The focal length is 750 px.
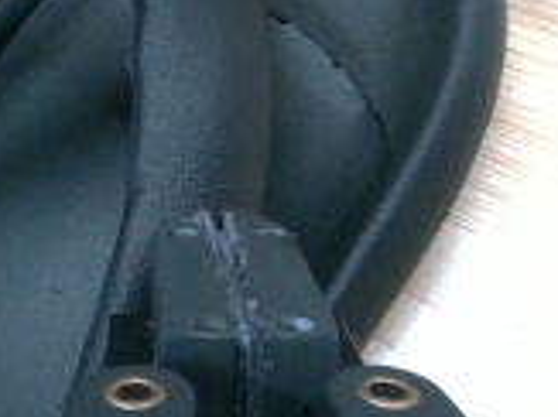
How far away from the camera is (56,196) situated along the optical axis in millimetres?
161

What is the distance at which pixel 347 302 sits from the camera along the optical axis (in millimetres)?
138

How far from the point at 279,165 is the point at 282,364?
84 mm

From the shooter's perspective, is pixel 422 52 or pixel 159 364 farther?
pixel 422 52

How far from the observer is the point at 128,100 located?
0.172 m

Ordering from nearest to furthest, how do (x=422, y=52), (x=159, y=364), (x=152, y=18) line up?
(x=159, y=364)
(x=152, y=18)
(x=422, y=52)

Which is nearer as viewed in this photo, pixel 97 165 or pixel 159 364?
pixel 159 364

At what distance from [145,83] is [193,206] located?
0.033m

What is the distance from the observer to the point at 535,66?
18.4 centimetres

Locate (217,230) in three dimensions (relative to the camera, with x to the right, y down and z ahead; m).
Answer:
(-0.009, 0.003, 0.100)

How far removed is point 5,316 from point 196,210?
6.8cm

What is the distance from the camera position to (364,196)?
0.486 feet

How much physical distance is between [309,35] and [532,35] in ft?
0.178

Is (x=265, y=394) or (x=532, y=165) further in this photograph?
(x=532, y=165)

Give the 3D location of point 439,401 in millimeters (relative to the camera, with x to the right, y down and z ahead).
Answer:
(15, 19, 74)

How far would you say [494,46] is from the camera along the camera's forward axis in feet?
0.539

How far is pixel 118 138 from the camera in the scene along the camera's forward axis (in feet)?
0.550

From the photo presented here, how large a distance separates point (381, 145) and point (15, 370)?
8.7 cm

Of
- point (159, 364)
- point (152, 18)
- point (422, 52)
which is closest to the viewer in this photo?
point (159, 364)

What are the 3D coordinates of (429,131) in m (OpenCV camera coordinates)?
(0.028, -0.015, 0.151)

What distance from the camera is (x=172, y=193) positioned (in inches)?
4.13

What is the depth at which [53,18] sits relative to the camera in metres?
0.183

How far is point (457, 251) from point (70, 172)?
0.280 ft
